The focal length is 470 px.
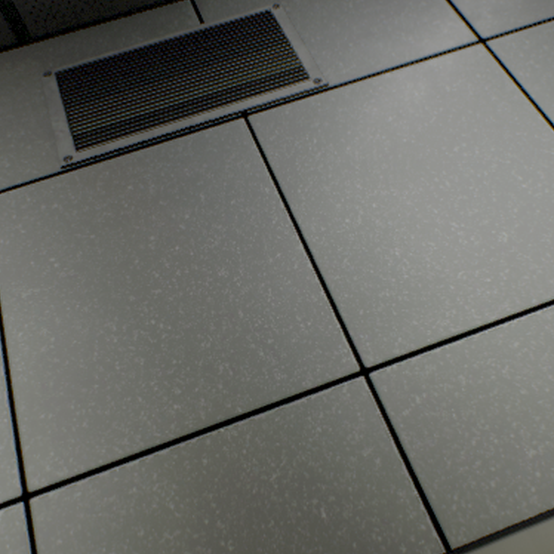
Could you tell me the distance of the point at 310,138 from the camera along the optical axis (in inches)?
65.3

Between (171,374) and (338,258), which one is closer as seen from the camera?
(171,374)

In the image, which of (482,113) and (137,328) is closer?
(137,328)

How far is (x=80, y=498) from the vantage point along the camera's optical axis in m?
1.11

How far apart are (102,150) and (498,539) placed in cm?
161

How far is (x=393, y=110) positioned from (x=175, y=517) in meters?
1.45

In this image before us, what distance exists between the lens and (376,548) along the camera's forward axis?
104 centimetres

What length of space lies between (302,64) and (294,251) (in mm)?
786

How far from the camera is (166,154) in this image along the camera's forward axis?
1651 millimetres

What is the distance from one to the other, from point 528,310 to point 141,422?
1.09 m

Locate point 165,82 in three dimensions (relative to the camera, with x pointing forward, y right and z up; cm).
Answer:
(181, -41, 70)

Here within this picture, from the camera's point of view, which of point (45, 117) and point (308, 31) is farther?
point (308, 31)

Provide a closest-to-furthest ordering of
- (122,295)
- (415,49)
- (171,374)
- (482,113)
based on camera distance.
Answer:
(171,374) < (122,295) < (482,113) < (415,49)

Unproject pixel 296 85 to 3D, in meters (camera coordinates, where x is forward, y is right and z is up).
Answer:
(1.77, 0.07, 0.67)

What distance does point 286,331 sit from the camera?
51.7 inches

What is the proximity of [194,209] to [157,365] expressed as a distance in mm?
524

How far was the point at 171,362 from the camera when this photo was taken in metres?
1.28

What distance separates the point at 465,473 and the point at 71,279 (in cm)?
121

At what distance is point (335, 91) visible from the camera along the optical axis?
1762mm

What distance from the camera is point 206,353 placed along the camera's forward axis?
4.24ft

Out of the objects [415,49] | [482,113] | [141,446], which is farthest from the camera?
[415,49]

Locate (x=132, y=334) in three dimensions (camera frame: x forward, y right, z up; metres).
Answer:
(1.33, -0.41, -0.17)

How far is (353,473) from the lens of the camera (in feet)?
3.68
